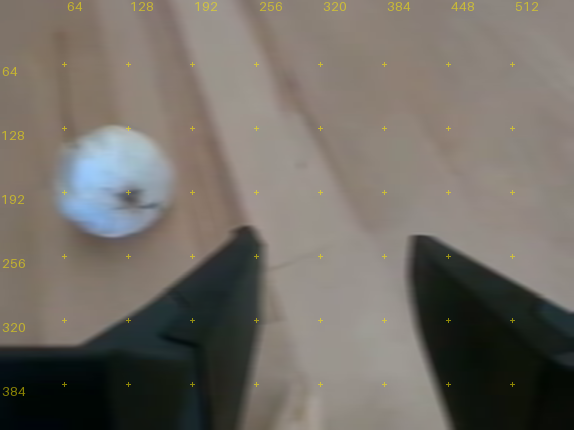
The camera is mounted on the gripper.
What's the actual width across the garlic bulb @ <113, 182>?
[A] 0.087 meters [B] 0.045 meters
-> B
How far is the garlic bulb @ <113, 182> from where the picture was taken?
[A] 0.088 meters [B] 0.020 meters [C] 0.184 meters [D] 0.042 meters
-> C
